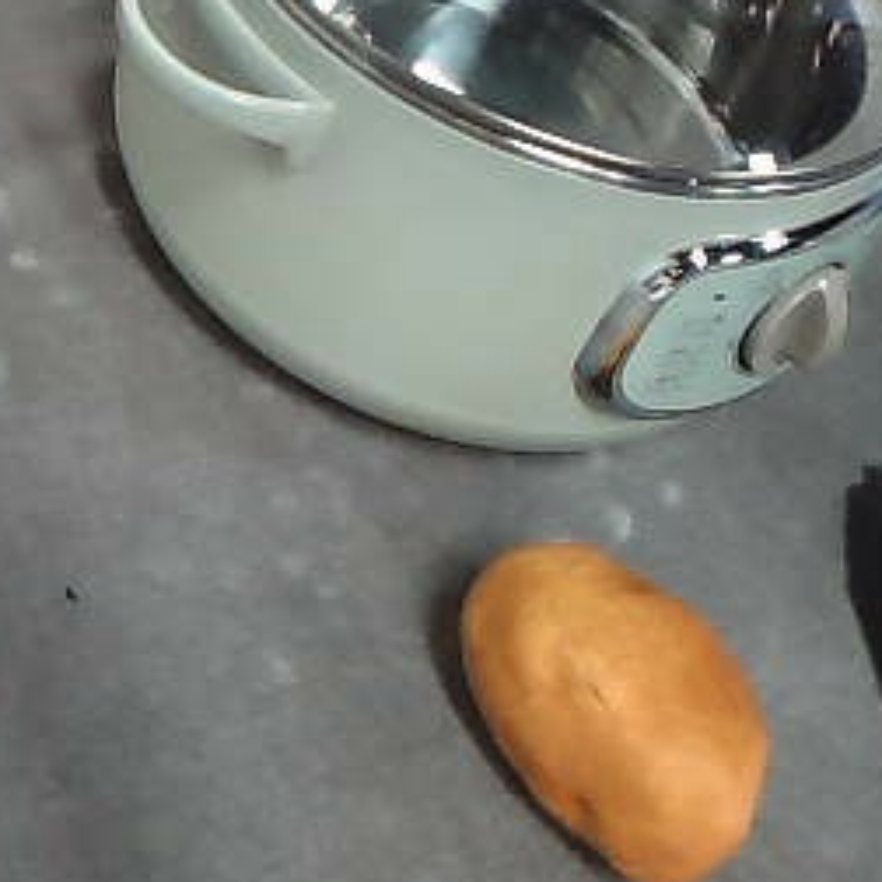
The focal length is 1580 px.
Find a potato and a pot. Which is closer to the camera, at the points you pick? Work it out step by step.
Potato: at (610, 705), depth ≈ 39.6 cm
Pot: at (362, 246), depth ≈ 43.8 cm
Depths: 39.6 < 43.8
Closer to the camera: potato
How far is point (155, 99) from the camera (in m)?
0.48
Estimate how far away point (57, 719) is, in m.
0.41
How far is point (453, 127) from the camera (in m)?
0.40
